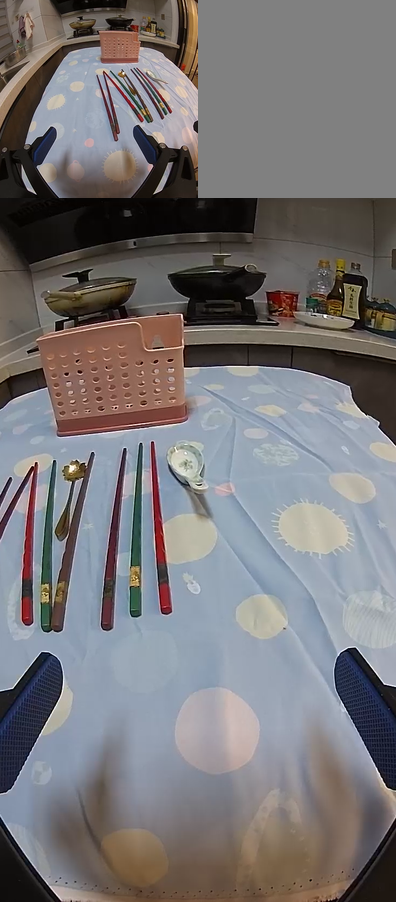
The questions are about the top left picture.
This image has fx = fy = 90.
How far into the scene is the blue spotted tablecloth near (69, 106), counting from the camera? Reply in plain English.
The camera is 9.5 inches from the blue spotted tablecloth near (69, 106).
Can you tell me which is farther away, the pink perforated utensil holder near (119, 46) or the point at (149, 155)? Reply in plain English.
The pink perforated utensil holder near (119, 46) is deeper.
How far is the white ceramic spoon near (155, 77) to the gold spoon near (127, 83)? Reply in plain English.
Roughly 5.2 inches.
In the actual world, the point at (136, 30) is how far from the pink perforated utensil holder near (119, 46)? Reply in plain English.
Approximately 40.2 inches.
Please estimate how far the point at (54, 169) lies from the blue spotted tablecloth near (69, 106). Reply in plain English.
Straight line: 6.4 inches.
